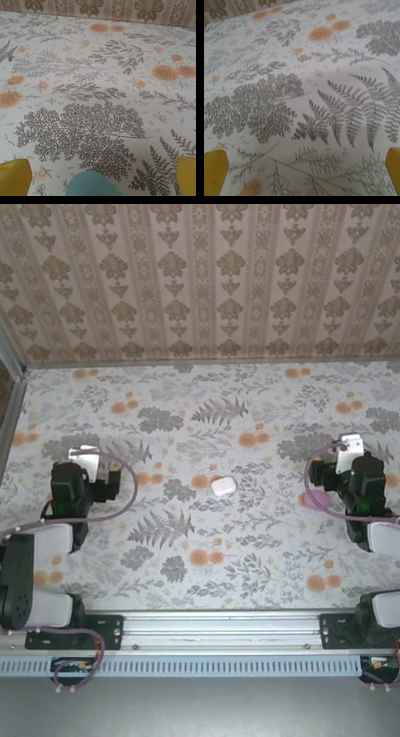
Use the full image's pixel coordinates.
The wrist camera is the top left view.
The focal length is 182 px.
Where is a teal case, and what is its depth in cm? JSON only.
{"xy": [96, 191], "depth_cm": 15.1}
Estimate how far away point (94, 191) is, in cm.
15.1
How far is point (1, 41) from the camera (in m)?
0.345
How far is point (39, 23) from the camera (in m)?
0.398
